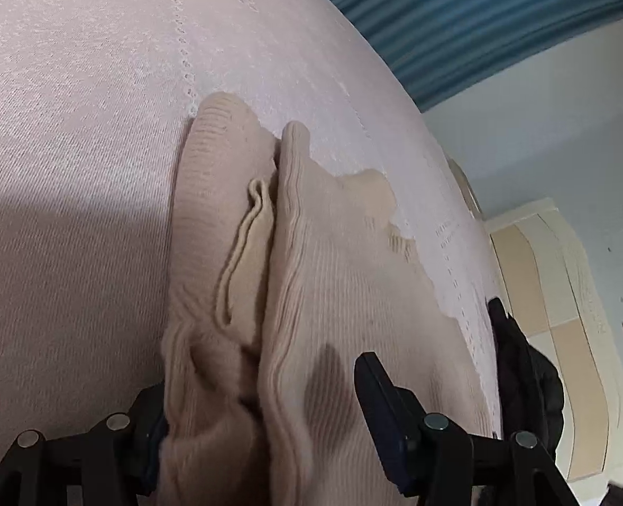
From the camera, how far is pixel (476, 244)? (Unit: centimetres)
That's 110.5cm.
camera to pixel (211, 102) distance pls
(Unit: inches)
Somewhere near 6.6in.
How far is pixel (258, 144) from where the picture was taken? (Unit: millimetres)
About 186mm from the camera.
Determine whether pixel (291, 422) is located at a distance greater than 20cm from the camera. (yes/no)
no
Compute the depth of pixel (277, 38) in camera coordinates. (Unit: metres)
Approximately 0.335m.
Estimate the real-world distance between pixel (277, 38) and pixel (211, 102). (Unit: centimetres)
Close to 24.3cm.
